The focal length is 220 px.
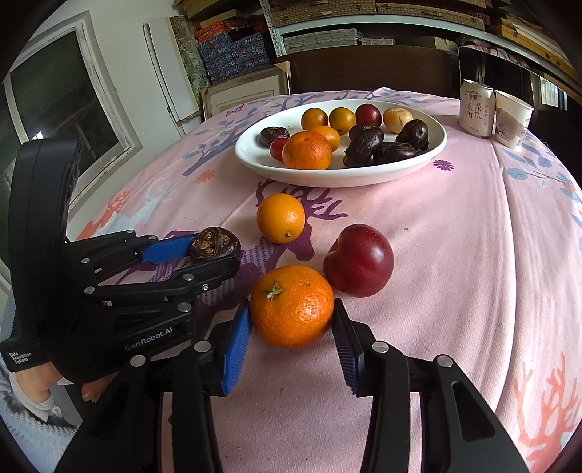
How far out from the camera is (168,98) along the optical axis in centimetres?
101.7

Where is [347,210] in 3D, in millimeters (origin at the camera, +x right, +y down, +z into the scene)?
(45, -31, 179)

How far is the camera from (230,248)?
0.521 ft

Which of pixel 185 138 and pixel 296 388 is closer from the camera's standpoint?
pixel 296 388

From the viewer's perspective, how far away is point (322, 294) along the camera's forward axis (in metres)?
0.105

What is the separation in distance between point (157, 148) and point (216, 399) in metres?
1.456

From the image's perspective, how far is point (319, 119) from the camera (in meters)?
0.263

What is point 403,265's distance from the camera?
135 mm

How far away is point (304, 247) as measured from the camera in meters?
0.166

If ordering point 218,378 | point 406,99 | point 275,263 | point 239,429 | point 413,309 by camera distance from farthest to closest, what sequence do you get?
point 406,99 > point 275,263 > point 413,309 > point 239,429 > point 218,378

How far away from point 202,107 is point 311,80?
0.816m

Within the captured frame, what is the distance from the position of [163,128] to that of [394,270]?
1502mm

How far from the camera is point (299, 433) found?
3.34 inches

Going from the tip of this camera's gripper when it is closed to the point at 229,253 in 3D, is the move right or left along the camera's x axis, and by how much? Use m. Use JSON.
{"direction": "left", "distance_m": 0.047}

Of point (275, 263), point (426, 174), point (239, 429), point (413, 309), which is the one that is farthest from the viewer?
point (426, 174)

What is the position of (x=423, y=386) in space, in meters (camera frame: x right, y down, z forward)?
(0.047, 0.050, 0.059)

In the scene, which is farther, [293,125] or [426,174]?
[293,125]

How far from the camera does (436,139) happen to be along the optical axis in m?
0.184

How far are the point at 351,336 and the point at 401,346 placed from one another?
45 millimetres

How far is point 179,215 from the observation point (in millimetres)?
240

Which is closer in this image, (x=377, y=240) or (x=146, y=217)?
(x=377, y=240)

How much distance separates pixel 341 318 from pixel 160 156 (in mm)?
527

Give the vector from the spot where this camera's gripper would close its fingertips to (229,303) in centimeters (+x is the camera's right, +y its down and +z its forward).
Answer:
(-4.5, 0.2, 1.9)

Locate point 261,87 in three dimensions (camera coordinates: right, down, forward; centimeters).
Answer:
(-17.4, -89.2, 100.5)

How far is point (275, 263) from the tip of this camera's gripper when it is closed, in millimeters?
44

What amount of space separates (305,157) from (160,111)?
1.407 metres

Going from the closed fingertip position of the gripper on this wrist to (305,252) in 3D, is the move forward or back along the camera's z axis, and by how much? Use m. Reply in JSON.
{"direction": "forward", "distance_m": 0.034}
